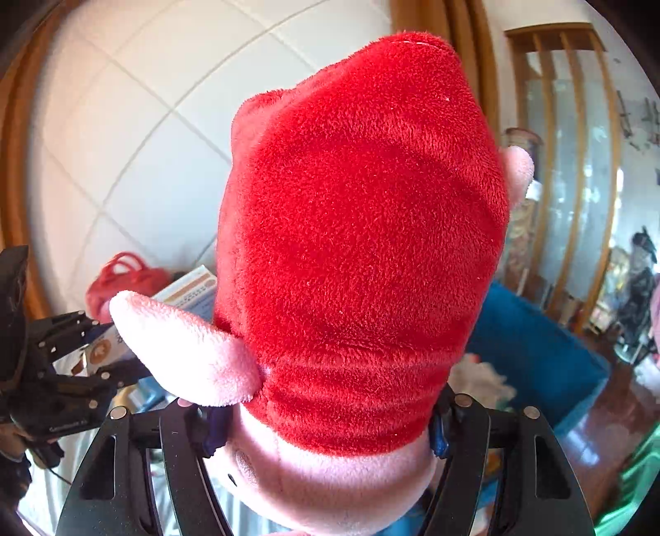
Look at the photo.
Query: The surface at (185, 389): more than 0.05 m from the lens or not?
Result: yes
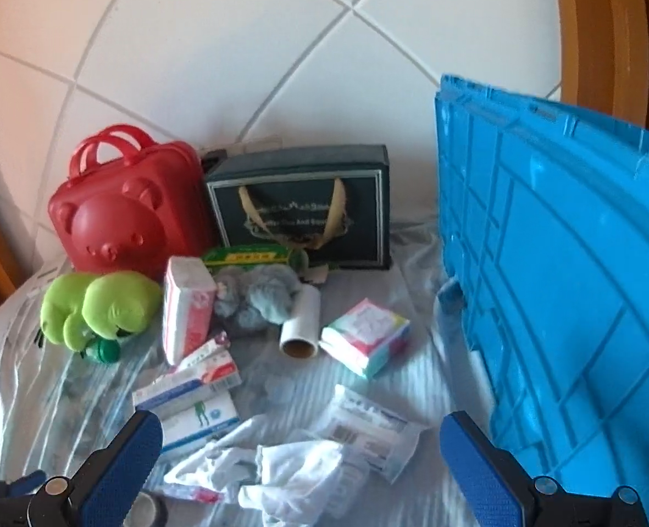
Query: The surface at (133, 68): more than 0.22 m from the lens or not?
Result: yes
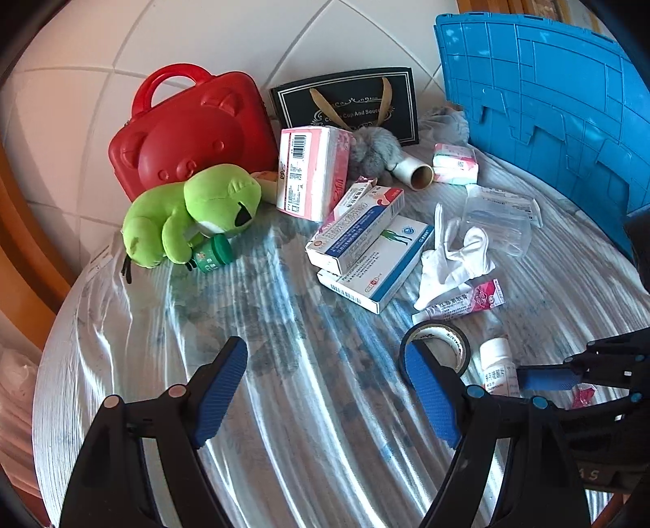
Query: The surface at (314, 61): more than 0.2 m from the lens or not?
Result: yes
